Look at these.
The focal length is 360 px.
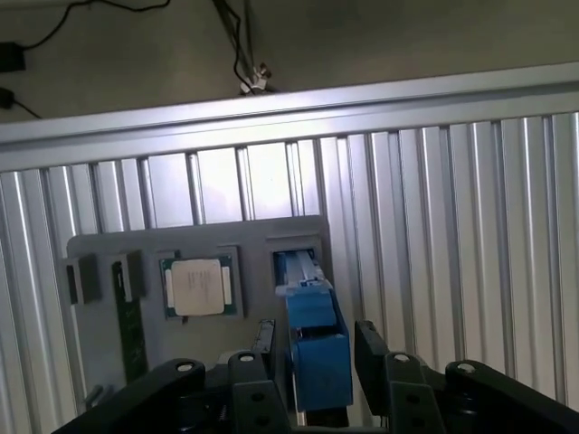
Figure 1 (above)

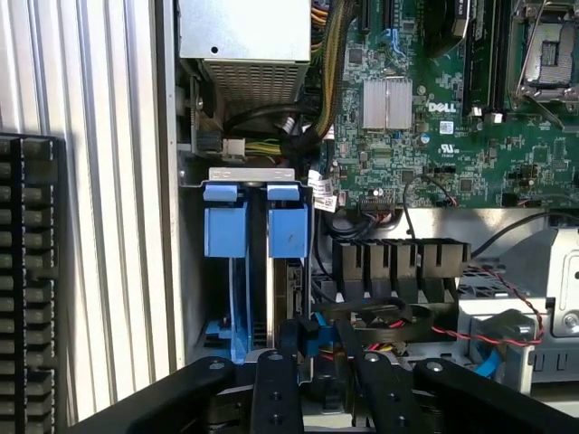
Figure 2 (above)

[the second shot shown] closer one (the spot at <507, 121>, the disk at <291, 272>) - The disk at <291, 272>.
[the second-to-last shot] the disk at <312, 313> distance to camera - 12.2 cm.
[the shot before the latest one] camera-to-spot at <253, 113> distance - 27.6 cm.
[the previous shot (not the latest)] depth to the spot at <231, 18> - 106.7 cm.
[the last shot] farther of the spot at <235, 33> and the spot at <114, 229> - The spot at <114, 229>.
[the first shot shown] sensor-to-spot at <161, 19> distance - 107.4 cm.
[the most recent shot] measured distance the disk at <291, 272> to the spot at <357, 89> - 19.9 cm.
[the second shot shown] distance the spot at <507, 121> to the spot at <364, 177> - 14.8 cm.
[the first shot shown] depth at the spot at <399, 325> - 28.5 cm.
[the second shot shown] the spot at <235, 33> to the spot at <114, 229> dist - 24.7 cm.
